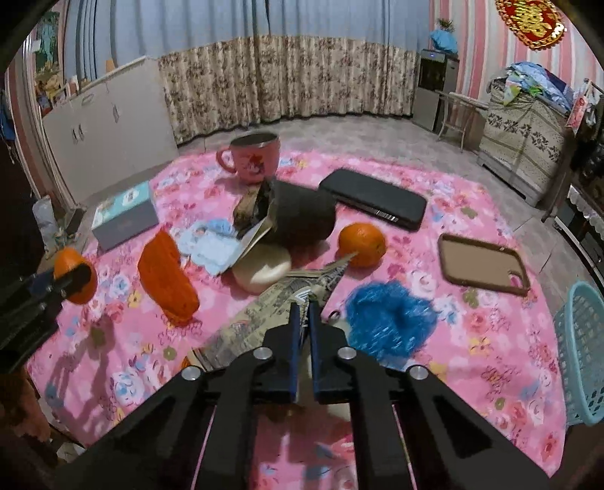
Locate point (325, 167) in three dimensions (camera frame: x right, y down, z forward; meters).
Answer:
(0.039, -0.139, 0.386)

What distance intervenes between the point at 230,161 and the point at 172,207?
0.162m

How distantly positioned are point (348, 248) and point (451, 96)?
254.5 cm

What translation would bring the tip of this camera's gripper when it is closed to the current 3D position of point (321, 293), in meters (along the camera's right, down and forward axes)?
(0.010, -0.010, 0.006)

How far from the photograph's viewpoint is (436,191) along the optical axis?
339 mm

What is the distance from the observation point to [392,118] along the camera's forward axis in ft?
7.937

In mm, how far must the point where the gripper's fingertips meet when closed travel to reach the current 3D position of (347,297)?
94

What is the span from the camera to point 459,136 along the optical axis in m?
1.908

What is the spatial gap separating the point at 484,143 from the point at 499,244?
2040 mm

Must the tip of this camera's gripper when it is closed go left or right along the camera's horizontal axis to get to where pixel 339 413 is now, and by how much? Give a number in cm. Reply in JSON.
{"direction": "right", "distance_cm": 2.6}

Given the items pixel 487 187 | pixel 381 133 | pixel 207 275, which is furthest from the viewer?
pixel 381 133

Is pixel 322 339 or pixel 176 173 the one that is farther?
pixel 176 173

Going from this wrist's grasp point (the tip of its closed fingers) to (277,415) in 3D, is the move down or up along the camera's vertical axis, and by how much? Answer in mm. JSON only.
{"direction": "down", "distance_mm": 87}

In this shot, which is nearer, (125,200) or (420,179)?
(125,200)

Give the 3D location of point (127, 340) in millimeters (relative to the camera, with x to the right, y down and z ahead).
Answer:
(-177, 94, 171)

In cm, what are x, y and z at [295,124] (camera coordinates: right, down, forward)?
(-7.4, -121.0, 207.4)

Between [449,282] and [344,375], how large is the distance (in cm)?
20.9

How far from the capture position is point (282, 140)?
1.747 m

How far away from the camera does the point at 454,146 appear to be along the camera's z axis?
6.203 ft

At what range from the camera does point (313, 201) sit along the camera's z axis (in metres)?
0.223

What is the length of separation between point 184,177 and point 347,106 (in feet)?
8.064

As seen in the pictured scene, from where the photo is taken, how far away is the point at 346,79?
78.17 inches

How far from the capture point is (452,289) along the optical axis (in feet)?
0.694

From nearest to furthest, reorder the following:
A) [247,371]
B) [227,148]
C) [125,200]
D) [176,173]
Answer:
[247,371], [125,200], [227,148], [176,173]

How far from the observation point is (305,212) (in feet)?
0.704

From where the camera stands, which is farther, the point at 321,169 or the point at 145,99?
the point at 145,99

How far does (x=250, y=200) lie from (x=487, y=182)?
1.948m
